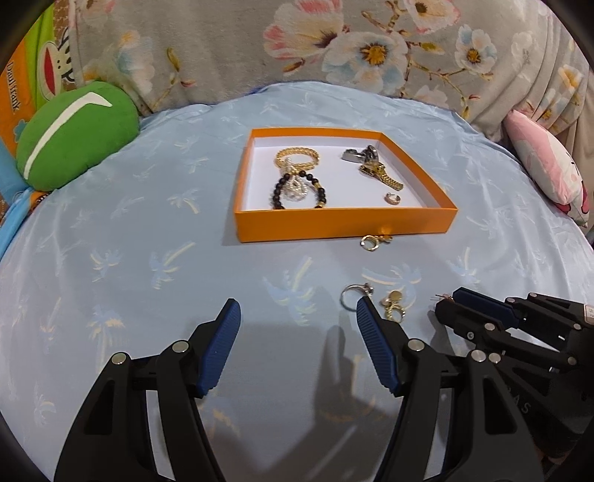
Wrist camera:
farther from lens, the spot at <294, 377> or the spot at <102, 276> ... the spot at <102, 276>
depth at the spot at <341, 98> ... 431 mm
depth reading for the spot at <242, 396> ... 104 mm
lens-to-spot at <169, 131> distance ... 359 mm
